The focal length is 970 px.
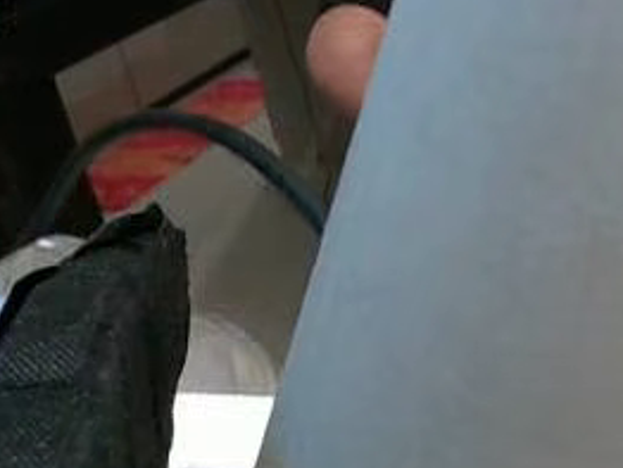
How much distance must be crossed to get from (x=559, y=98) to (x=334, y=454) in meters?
0.032

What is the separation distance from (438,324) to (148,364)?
0.101 feet

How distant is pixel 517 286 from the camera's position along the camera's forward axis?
5.9 cm

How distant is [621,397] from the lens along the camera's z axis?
58 mm

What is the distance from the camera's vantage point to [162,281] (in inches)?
3.61

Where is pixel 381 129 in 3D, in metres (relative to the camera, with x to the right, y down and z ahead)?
(0.005, -0.007, 0.067)

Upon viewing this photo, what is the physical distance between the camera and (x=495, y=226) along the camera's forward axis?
6.0 cm

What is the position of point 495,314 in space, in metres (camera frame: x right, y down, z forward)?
(0.011, 0.005, 0.060)

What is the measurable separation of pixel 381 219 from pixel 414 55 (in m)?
0.011

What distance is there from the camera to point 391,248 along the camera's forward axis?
6.6 centimetres

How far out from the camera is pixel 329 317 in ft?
0.239

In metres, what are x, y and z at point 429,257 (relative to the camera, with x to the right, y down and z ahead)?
(0.008, 0.002, 0.064)

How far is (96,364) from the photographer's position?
0.242ft

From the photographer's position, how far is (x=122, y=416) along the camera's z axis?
0.245 ft

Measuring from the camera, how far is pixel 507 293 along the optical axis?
0.196ft
